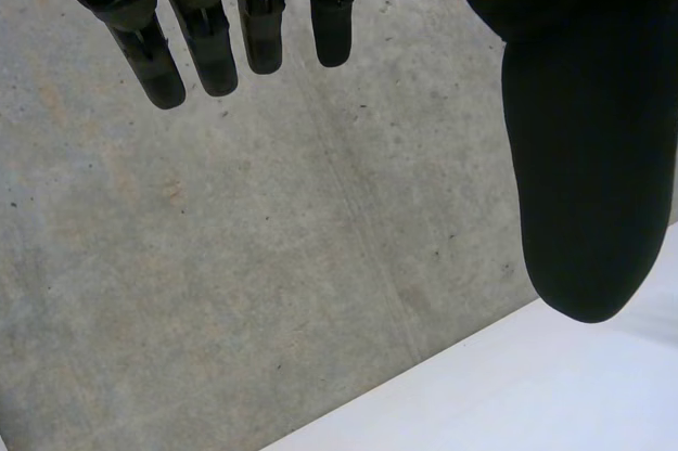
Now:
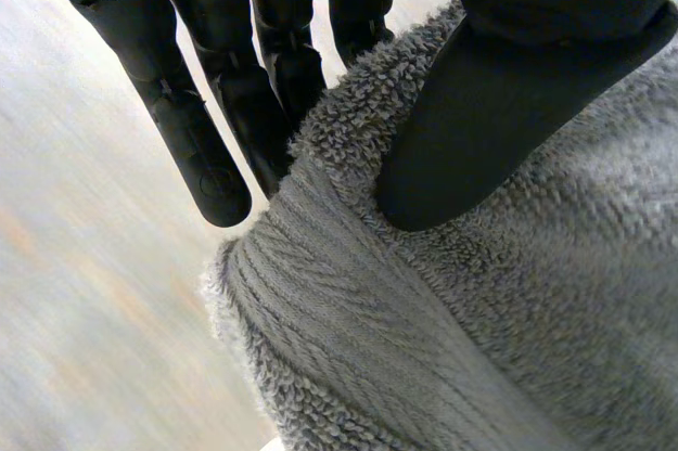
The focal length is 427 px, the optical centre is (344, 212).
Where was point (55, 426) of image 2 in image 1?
[47, 267]
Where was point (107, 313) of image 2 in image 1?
[112, 196]
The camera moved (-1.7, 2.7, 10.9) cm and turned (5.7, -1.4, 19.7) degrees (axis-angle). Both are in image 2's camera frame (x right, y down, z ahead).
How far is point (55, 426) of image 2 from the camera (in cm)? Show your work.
Match in image 1: (47, 267)
Lens distortion: small
Without the rotation = (47, 267) rotated by (-5.7, 1.4, -19.7) degrees = (97, 406)
Parallax in x = 97 − 55 = 42 px
Pixels from centre = 97 − 344 = -247 px
Depth = (focal length × move right − pixels from centre × move ahead) / parallax = (427 × (-1.7) − (-247) × 10.9) / 42 = (-725.9 − (-2692.3)) / 42 = 1966.4 / 42 = 46.8 cm
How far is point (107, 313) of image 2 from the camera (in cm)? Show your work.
Match in image 1: (112, 196)
Lens distortion: small
Without the rotation = (112, 196) rotated by (-5.7, 1.4, -19.7) degrees = (138, 315)
Parallax in x = 138 − 107 = 31 px
Pixels from centre = 138 − 344 = -206 px
Depth = (focal length × move right − pixels from centre × move ahead) / parallax = (427 × (-1.7) − (-206) × 10.9) / 31 = (-725.9 − (-2245.4)) / 31 = 1519.5 / 31 = 49.0 cm
